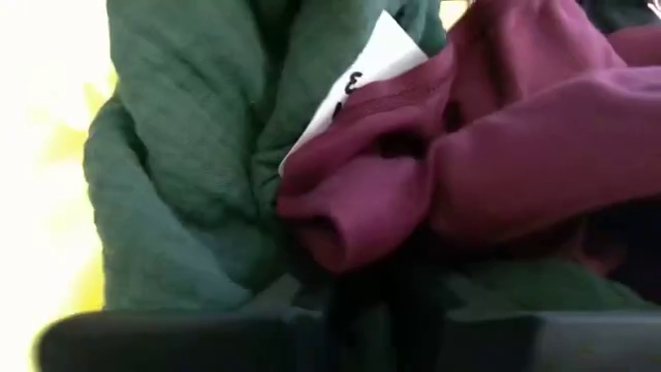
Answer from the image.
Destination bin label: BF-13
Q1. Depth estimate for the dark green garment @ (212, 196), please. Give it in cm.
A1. Approximately 9.1 centimeters.

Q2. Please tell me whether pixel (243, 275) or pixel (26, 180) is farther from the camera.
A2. Pixel (26, 180) is more distant.

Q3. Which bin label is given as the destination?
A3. The destination bin label is BF-13.

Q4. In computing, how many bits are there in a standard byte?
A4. A standard byte has eight bits.

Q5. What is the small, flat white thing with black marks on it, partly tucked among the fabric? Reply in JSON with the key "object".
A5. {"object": "tag or label"}

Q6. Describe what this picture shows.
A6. A close-up of crumpled green and maroon fabric with a white tag between them, seen above the dark, blurry parts of a gripper, with a bright yellowish area on the left.

